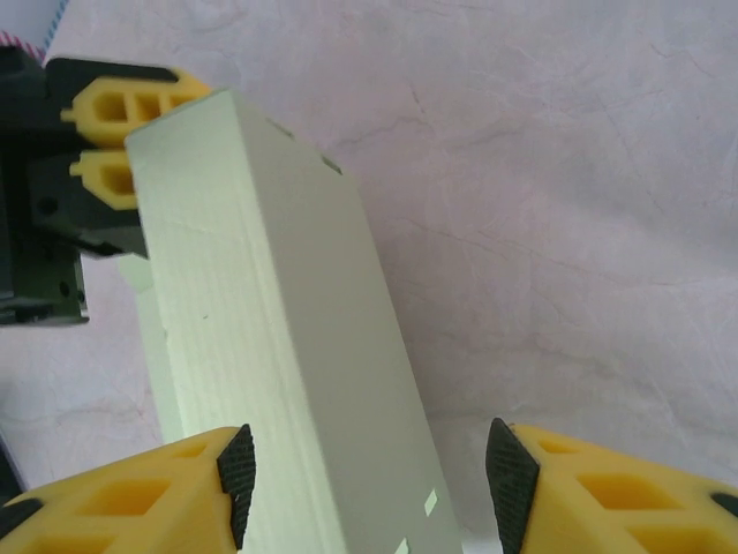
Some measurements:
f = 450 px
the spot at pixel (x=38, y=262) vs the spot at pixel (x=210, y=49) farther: the spot at pixel (x=210, y=49)
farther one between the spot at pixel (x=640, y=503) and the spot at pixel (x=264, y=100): the spot at pixel (x=264, y=100)
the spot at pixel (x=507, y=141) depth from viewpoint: 9.3 inches
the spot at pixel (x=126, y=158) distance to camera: 5.8 inches
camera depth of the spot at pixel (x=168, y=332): 5.1 inches
